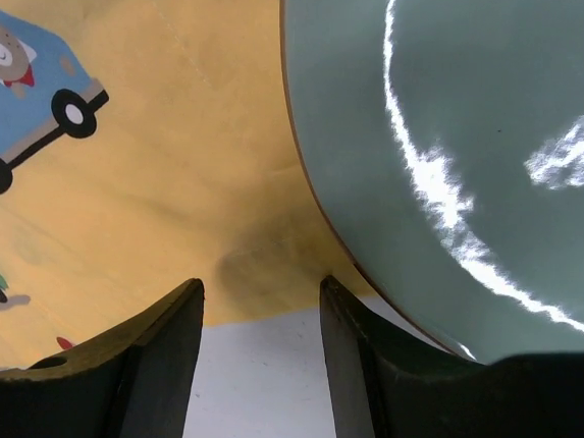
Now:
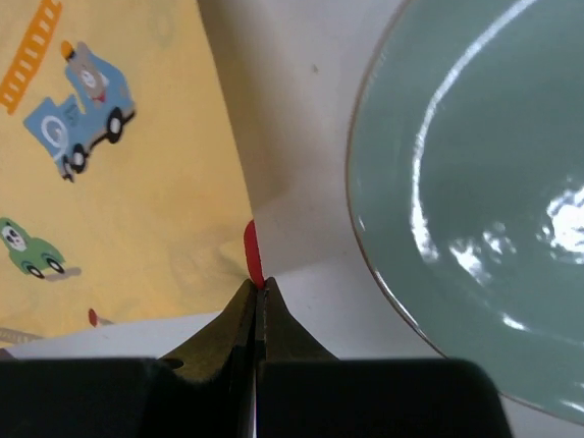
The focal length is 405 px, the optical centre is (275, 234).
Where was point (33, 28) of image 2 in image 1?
out of view
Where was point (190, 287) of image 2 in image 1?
hidden
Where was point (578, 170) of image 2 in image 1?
out of view
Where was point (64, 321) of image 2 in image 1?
hidden
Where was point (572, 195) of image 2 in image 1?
out of view
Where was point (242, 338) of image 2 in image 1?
on the gripper
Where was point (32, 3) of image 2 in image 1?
out of view
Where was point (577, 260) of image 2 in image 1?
out of view
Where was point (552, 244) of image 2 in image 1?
out of view
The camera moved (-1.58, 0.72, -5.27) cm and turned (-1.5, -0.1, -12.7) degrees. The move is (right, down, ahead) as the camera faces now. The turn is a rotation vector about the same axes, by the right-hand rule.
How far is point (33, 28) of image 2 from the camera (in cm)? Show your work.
Match in image 1: out of view, so can't triangulate
Depth by eye ≈ 19.5 cm
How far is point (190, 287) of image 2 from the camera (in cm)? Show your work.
Match in image 1: hidden, so can't triangulate
Depth by eye ≈ 24.4 cm
